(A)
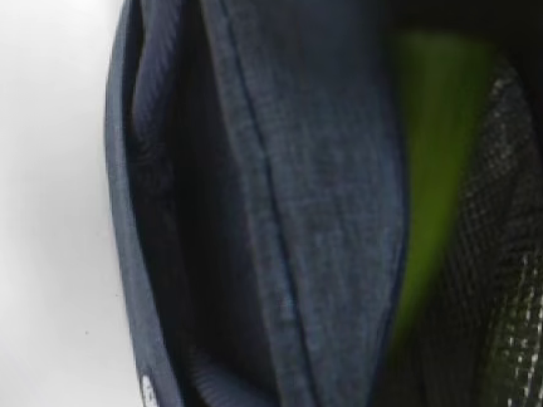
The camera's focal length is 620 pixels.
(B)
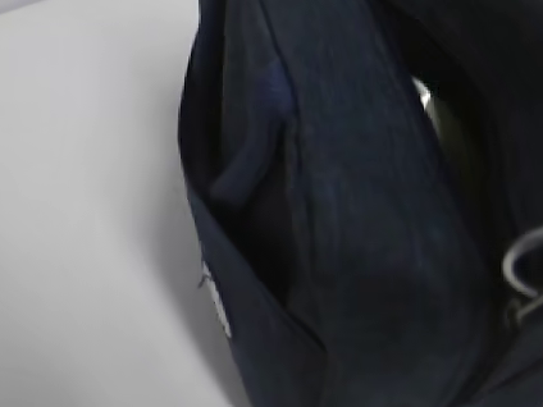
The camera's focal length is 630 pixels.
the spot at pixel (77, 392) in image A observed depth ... 12 inches
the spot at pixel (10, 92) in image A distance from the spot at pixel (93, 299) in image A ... 5 inches
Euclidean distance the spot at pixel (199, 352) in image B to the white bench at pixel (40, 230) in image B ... 5 inches
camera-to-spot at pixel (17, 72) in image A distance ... 13 inches
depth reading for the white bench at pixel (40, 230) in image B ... 16 inches
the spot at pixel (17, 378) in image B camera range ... 14 inches
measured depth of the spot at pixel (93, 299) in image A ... 13 inches
